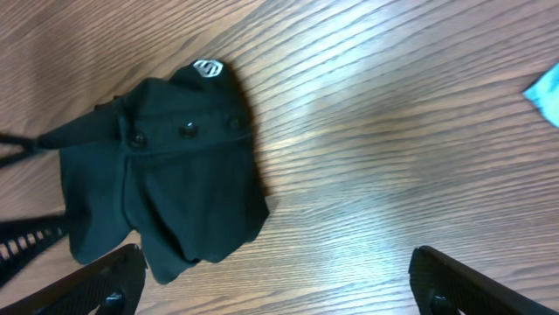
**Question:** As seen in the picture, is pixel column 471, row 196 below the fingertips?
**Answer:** No.

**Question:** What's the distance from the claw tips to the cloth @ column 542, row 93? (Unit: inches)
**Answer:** About 9.1 in.

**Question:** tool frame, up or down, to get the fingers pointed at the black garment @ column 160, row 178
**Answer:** Down.

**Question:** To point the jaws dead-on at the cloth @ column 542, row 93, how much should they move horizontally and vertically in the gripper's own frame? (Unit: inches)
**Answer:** 7.5 in to the right; 1.1 in up.

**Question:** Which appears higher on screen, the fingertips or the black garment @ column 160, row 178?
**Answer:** The black garment @ column 160, row 178.

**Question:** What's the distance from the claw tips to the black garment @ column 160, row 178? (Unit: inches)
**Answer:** About 6.0 in.

